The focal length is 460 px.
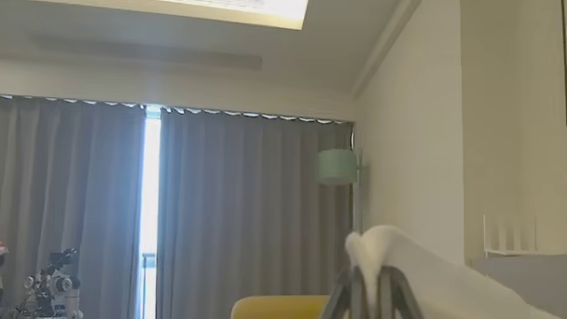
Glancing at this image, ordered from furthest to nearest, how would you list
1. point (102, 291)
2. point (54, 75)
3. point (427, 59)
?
point (54, 75) > point (102, 291) > point (427, 59)

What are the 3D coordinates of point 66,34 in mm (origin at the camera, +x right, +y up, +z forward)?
(-1409, 806, 3469)

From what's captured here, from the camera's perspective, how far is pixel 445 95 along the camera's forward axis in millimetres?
2050

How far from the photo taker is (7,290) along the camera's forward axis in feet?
10.903

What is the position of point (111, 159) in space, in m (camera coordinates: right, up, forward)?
(-1.239, -0.017, 3.651)

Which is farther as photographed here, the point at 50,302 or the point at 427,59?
the point at 50,302

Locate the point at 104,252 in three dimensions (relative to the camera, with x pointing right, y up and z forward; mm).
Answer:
(-1269, -677, 3464)

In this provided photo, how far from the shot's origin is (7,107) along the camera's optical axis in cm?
367.3

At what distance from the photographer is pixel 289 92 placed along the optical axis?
388.0 cm

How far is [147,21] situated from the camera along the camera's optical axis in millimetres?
3232

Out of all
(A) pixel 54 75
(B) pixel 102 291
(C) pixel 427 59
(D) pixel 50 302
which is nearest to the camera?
(C) pixel 427 59

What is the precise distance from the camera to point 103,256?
345.3 cm

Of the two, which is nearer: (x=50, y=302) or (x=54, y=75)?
(x=50, y=302)

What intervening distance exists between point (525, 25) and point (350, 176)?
62.67 inches

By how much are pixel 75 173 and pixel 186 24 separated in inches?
53.15

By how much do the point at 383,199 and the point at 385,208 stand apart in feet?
0.266

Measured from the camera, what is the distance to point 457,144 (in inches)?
74.00

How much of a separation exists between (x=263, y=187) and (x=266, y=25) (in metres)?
1.216

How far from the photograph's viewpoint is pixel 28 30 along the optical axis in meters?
3.443

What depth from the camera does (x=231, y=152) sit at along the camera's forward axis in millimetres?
3766

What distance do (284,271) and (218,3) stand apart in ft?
6.303

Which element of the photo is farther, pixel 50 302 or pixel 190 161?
pixel 190 161

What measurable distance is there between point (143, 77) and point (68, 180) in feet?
3.040
